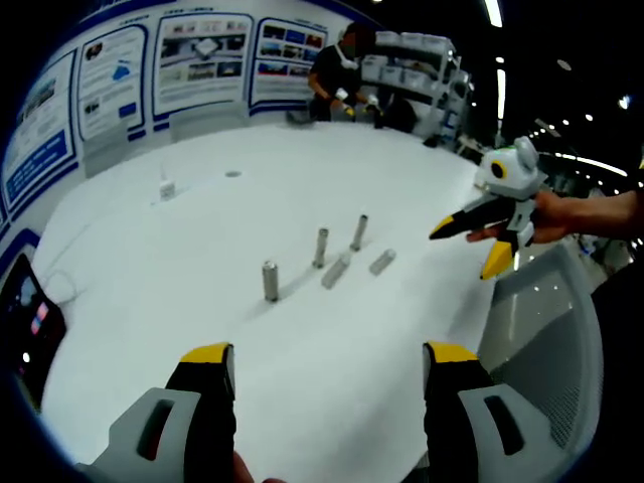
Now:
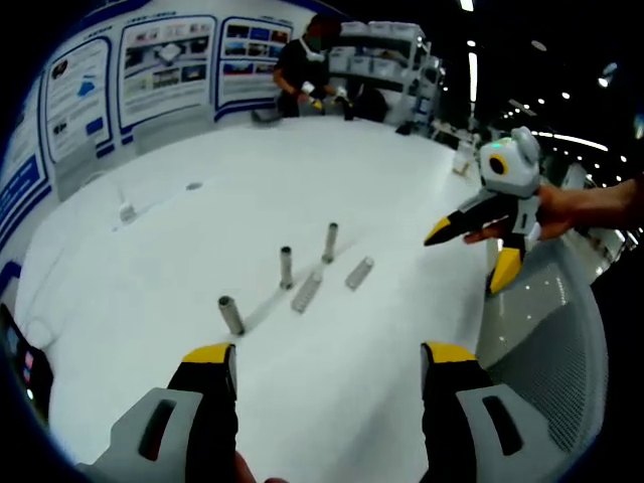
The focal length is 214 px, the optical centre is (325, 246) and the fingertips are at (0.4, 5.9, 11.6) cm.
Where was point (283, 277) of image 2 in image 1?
[316, 256]
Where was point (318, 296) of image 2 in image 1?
[345, 277]
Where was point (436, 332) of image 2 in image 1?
[447, 321]
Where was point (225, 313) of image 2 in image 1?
[267, 276]
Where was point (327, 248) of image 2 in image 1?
[356, 237]
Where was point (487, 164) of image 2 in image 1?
[489, 169]
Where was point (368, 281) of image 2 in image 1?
[390, 270]
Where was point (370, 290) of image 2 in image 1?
[392, 279]
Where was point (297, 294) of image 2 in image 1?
[327, 273]
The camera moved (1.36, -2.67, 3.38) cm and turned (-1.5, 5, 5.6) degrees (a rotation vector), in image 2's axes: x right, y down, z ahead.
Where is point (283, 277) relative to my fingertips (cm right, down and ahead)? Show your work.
Same point in image 1: (316, 256)
Lens distortion: small
With the camera's turn undone = (316, 256) rotated by (1.5, -5, -5.6) degrees = (298, 252)
Disparity in y = 252 - 277 = -25 px
Pixels from centre = 252 - 246 = 6 px
Depth = (focal length · move down - pixels from centre · move ahead) / disparity = (214 · (-2.67) - 6 · 3.38) / (-25) = (-571.38 - 20.28) / (-25) = -591.66 / (-25) = 23.7 cm
Right of the camera ≈ -4.8 cm
Down from the camera ≈ 3.4 cm
Offset = (right, down, depth) - fingertips = (-4.8, 3.4, 23.7) - (0.4, 5.9, 11.6) = (-5.2, -2.5, 12.1) cm
Between the fingers? no
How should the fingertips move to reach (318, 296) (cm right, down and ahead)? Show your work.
Same point in image 1: (345, 277)
Lens distortion: small
With the camera's turn undone = (345, 277) rotated by (1.5, -5, -5.6) degrees = (329, 270)
Disparity in y = 270 - 296 = -26 px
Pixels from centre = 270 - 246 = 24 px
Depth = (focal length · move down - pixels from centre · move ahead) / disparity = (214 · (-2.67) - 24 · 3.38) / (-26) = (-571.38 - 81.12) / (-26) = -652.5 / (-26) = 25.1 cm
Right of the camera = (x - centre x) · depth / focal length = (318 - 325) · 25.1 / 214 = -0.8 cm
Down from the camera = (y - centre y) · depth / focal length = (296 - 246) · 25.1 / 214 = 5.9 cm
Offset = (right, down, depth) - fingertips = (-0.8, 5.9, 25.1) - (0.4, 5.9, 11.6) = (-1.2, 0.0, 13.5) cm
Between the fingers? no
